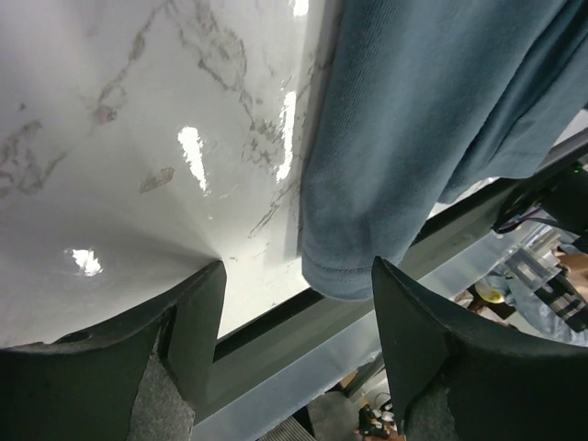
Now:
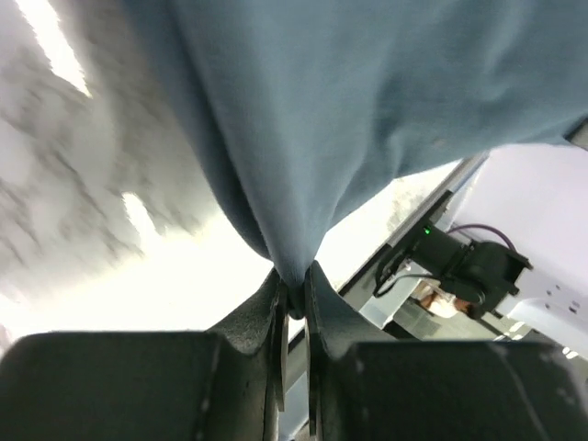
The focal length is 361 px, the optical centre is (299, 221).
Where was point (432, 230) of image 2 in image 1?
[581, 171]
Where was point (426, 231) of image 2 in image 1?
[575, 171]
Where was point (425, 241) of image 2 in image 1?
[569, 184]
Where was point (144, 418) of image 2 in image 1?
on the gripper
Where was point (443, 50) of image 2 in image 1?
out of view
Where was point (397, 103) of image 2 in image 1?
out of view
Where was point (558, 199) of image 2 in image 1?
out of view
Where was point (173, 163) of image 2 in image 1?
out of view
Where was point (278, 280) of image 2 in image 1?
on the gripper
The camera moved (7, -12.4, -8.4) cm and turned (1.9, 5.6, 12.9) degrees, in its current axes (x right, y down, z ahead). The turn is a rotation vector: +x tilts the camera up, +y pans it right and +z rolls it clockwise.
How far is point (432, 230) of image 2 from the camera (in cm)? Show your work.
Same point in image 1: (581, 171)
Lens distortion: small
Without the rotation = (581, 171) rotated by (-1.9, -5.6, -12.9) degrees = (512, 132)
Parallax in y = 132 − 230 = -98 px
Pixels from centre = 132 − 221 = -89 px
Depth = (focal length × move down − pixels from centre × move ahead) / parallax = (361 × (-12.4) − (-89) × (-8.4)) / (-98) = (-4476.4 − 747.6) / (-98) = -5224 / (-98) = 53.3 cm
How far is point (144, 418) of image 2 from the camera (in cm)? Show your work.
Same point in image 1: it moves with the camera, so can't triangulate
Estimated depth ≈ 2.9 cm
